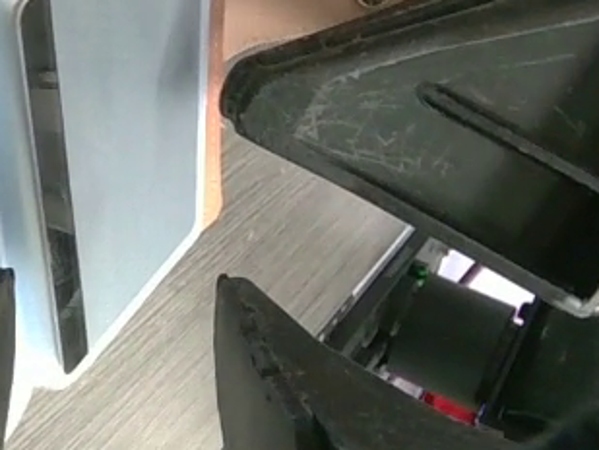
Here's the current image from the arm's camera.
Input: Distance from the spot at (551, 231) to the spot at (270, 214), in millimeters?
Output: 114 millimeters
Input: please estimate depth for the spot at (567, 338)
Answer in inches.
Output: 17.8 inches
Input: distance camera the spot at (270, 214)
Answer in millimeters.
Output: 284 millimeters
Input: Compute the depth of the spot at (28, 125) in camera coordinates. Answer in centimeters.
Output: 12.8 centimeters
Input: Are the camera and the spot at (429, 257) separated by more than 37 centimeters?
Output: yes
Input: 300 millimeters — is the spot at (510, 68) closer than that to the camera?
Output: yes
